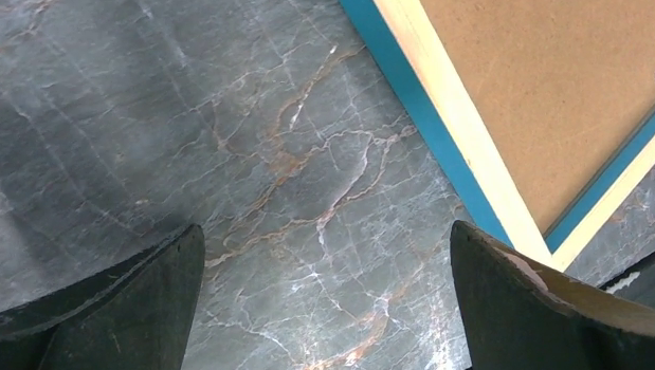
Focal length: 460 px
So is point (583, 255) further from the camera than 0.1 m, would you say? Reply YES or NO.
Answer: YES
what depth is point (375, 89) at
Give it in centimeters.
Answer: 16.9 cm
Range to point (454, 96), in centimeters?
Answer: 16.3 cm
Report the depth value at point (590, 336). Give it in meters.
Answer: 0.069 m
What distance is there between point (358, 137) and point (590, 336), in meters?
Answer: 0.114 m
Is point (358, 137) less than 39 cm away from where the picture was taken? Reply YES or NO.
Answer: YES
